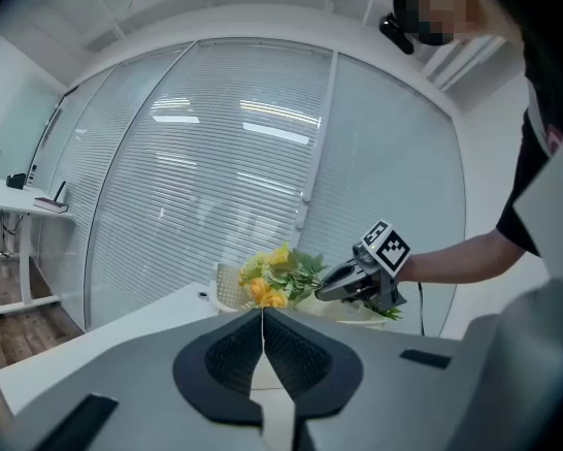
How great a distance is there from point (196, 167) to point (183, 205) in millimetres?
177

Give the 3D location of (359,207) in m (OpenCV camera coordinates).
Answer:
(0.333, -0.077, 0.639)

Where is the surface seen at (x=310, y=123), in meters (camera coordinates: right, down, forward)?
(0.145, -0.477, 0.664)

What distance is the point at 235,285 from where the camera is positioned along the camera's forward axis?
0.378 m

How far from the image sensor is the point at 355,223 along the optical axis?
63.0cm

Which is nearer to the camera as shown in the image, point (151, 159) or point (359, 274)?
point (359, 274)

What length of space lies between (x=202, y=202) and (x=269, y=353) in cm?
60.9

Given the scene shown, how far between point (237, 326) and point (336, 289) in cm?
23.4

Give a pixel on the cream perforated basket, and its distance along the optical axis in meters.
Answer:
[228,286], 0.370 meters

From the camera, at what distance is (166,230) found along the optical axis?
21.75 inches

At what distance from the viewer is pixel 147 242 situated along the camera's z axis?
0.538 meters

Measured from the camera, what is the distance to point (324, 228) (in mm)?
616

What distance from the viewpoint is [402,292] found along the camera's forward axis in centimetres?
61.7

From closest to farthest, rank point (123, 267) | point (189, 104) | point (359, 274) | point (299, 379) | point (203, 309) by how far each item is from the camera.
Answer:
point (299, 379) → point (359, 274) → point (203, 309) → point (123, 267) → point (189, 104)

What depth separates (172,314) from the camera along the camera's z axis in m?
0.271

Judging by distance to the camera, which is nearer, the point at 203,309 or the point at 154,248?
the point at 203,309

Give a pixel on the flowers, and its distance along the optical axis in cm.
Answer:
(278, 275), 25.6 cm

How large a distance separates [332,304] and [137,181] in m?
0.974

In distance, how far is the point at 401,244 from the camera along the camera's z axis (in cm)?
22.8
